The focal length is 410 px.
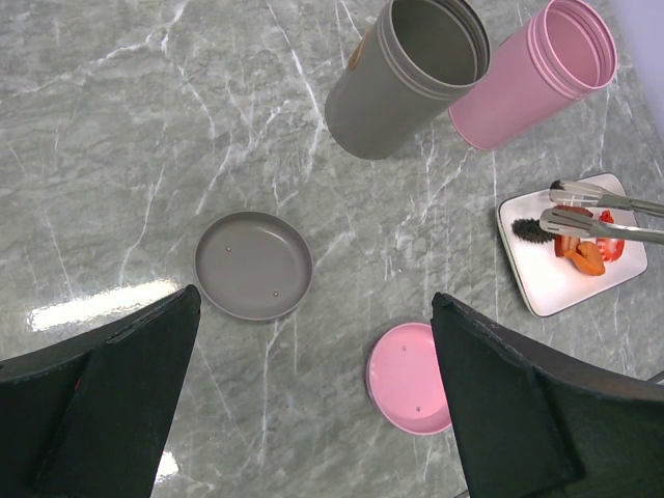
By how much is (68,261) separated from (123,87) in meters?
0.178

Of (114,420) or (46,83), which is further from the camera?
(46,83)

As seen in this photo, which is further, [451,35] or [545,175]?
[545,175]

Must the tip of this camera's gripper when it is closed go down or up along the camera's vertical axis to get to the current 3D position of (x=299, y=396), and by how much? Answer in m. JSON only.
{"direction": "down", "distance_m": 0.126}

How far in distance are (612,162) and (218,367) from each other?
0.668m

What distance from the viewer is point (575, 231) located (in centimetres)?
48.0

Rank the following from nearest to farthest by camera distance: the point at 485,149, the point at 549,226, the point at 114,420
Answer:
the point at 114,420 < the point at 549,226 < the point at 485,149

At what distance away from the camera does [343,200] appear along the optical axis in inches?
18.11

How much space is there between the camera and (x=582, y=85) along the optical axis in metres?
0.405

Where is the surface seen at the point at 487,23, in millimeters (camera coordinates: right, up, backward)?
(234, 341, -600)

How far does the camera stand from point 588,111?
647 mm

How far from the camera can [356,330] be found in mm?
436

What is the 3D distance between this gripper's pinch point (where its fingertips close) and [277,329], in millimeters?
268

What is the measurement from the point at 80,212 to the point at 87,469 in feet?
1.114

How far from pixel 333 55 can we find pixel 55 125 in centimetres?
30.9

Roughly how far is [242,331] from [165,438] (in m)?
0.275

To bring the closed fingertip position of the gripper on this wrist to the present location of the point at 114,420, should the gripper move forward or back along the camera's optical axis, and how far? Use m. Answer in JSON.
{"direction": "back", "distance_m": 0.056}

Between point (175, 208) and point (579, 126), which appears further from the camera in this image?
point (579, 126)

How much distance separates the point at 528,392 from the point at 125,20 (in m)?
0.491

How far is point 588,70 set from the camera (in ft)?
1.509

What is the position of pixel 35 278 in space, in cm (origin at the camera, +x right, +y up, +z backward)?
(-25.1, -2.3, -34.2)

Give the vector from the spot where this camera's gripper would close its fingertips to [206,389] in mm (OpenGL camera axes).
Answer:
(-108, -110, -224)

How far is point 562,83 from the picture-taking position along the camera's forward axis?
41.0 cm

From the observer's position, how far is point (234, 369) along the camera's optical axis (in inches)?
15.17

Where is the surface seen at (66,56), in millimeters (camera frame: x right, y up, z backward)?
(-252, 186, -383)

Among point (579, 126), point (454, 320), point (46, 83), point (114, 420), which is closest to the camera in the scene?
point (114, 420)

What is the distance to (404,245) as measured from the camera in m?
0.477
